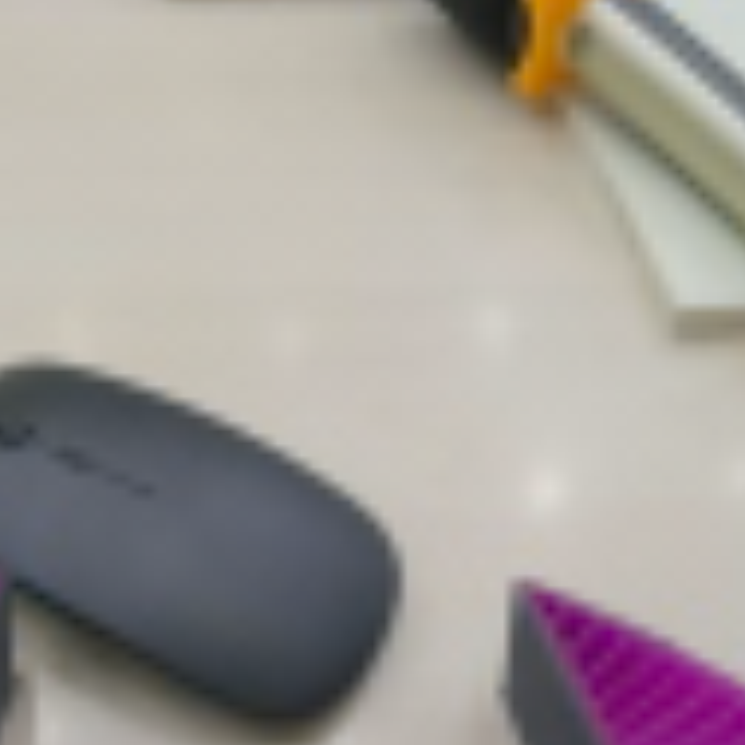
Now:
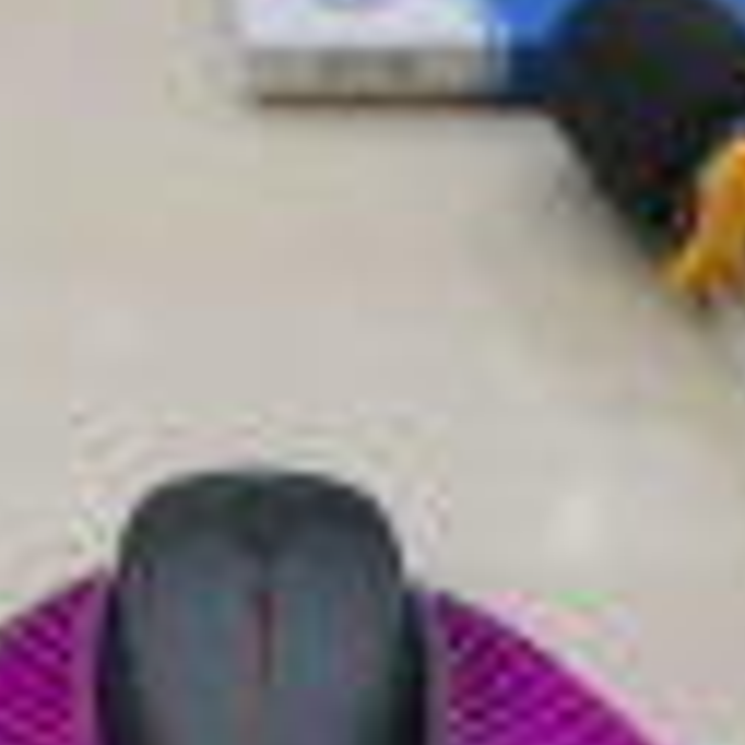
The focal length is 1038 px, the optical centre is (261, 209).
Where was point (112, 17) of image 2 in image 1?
out of view
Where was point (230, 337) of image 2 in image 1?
[150, 143]
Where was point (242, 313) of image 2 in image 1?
[159, 127]
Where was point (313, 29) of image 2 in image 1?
out of view
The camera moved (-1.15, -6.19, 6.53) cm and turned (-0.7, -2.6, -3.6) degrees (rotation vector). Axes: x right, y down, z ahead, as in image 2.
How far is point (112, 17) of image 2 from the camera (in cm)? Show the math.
In image 1: out of view, so can't triangulate
Estimated depth ≈ 40.9 cm
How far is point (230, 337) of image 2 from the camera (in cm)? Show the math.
In image 1: (150, 143)
Lens distortion: small
With the camera's turn undone = (150, 143) rotated by (0.7, 2.6, 3.6) degrees = (202, 125)
Disparity in y = 125 − 337 = -212 px
Pixels from centre = 125 − 209 = -84 px
Depth = (focal length × move down − pixels from centre × move ahead) ÷ disparity = (1038 × (-6.19) − (-84) × 6.53) ÷ (-212) = (-6425.22 − (-548.52)) ÷ (-212) = -5876.7 ÷ (-212) = 27.7 cm
